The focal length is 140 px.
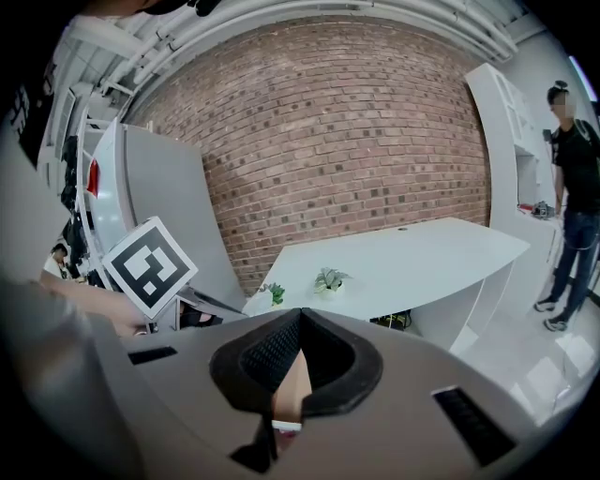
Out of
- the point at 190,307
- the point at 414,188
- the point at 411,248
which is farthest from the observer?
the point at 414,188

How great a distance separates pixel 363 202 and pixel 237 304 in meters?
1.075

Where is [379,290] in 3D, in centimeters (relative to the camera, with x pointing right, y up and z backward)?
(22.0, -14.1, -35.6)

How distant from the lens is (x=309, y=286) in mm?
454

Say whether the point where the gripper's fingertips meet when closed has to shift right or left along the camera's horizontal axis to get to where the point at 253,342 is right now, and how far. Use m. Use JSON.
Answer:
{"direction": "left", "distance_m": 0.017}

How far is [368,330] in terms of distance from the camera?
0.229 feet

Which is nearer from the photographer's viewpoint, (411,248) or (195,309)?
(195,309)

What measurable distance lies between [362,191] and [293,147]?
1.560ft

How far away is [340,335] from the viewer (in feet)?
0.221

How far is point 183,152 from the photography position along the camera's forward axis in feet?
1.893

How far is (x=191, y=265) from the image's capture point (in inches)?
4.48

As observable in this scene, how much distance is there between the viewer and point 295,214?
85.4cm

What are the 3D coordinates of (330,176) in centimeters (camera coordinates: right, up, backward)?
(17.1, 36.3, -77.0)

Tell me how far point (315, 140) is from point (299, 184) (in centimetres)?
27.5

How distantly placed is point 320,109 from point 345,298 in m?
0.967

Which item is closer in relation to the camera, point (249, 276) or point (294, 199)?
point (294, 199)

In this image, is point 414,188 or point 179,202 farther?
point 414,188

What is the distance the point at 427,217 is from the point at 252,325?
114.8cm

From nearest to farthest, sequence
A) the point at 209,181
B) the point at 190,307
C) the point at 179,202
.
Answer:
the point at 190,307 → the point at 179,202 → the point at 209,181

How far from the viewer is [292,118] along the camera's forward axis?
2.242 ft

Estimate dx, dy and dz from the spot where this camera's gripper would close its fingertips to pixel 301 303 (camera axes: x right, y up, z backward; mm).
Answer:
(9, -128, -276)

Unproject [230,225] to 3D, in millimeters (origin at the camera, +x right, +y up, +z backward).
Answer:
(-485, 98, -916)

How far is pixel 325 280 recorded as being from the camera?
1.161ft

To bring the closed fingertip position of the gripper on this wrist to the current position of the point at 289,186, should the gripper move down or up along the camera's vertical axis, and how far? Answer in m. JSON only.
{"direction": "up", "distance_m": 0.370}

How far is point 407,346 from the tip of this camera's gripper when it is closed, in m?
0.082

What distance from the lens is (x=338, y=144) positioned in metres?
0.710

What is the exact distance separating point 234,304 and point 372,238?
97.1 cm
